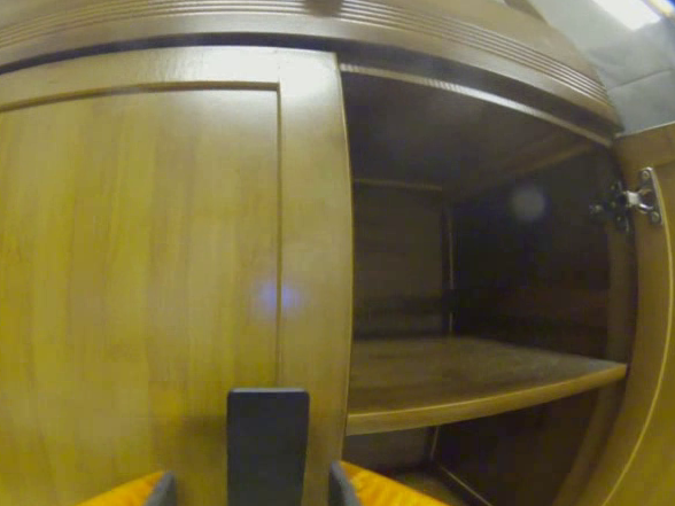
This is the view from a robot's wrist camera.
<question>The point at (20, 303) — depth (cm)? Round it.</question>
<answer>Roughly 10 cm</answer>
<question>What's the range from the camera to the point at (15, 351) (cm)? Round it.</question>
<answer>Roughly 10 cm</answer>
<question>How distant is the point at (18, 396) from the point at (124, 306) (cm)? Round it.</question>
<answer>Roughly 7 cm</answer>
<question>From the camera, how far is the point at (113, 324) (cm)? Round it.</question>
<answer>Roughly 11 cm</answer>
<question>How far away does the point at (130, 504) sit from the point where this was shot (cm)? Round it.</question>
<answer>Roughly 7 cm</answer>
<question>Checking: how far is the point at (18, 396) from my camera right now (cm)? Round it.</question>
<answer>Roughly 10 cm</answer>
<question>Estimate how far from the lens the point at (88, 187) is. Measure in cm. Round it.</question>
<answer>Roughly 12 cm</answer>
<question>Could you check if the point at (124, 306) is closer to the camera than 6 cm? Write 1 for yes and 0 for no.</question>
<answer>0</answer>
